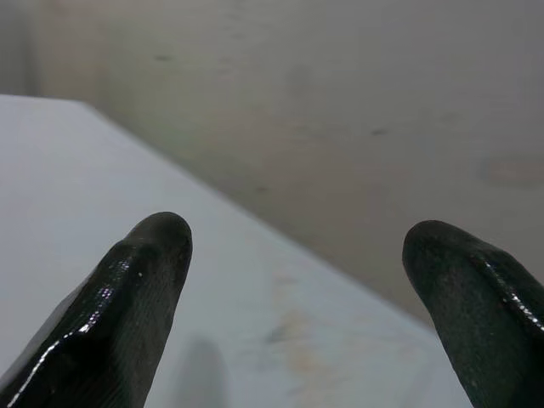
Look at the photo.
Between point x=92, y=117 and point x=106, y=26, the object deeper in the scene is point x=106, y=26.
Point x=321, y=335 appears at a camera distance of 25.0 centimetres.
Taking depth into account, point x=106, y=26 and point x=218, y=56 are 37.8 centimetres apart.
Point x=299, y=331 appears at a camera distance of 24.9 centimetres.
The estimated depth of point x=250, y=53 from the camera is 74.6 centimetres.
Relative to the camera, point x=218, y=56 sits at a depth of 75.9 centimetres.
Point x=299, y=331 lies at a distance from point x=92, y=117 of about 69.1 centimetres.
